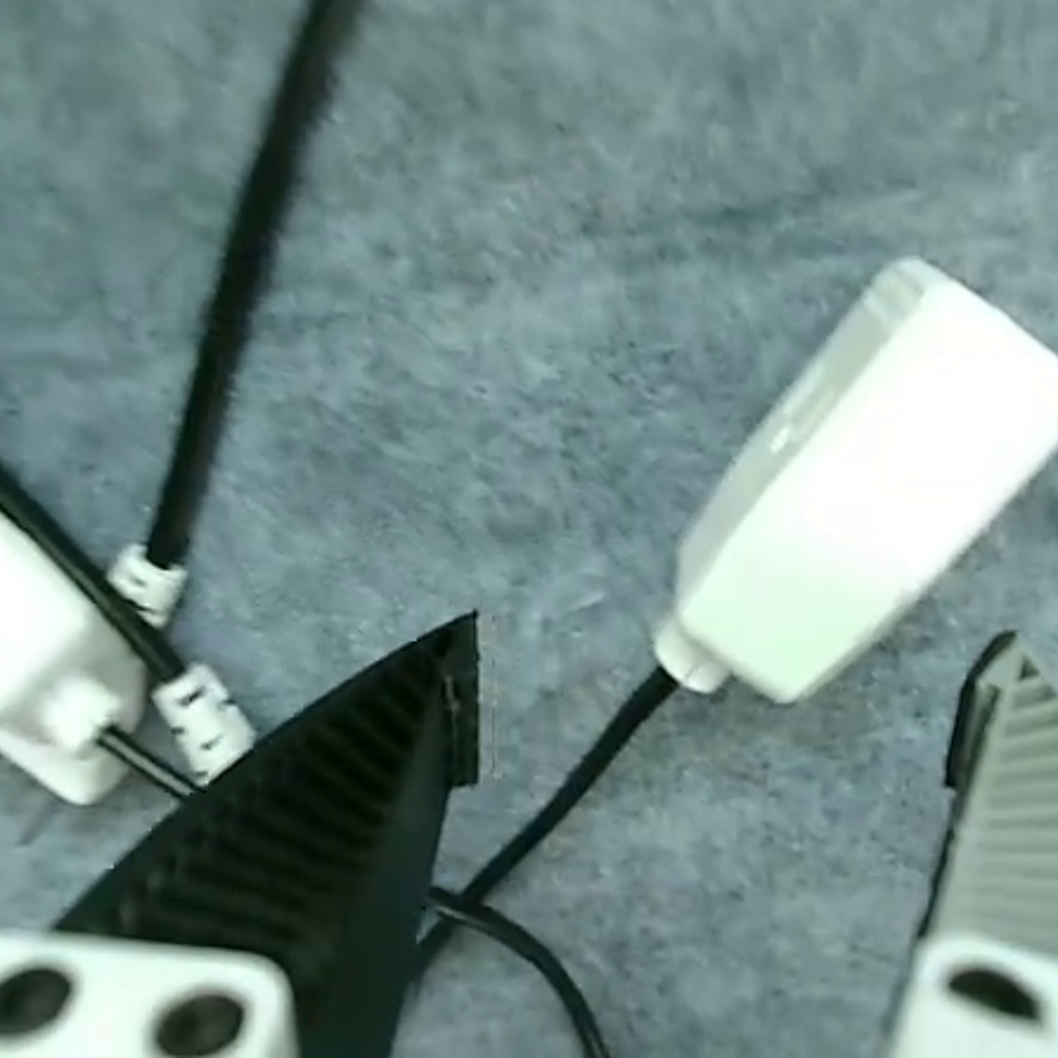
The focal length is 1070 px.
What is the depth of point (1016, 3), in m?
0.12
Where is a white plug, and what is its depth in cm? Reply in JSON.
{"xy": [874, 493], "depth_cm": 10.8}
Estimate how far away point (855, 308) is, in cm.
13.1
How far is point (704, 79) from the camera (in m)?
0.13
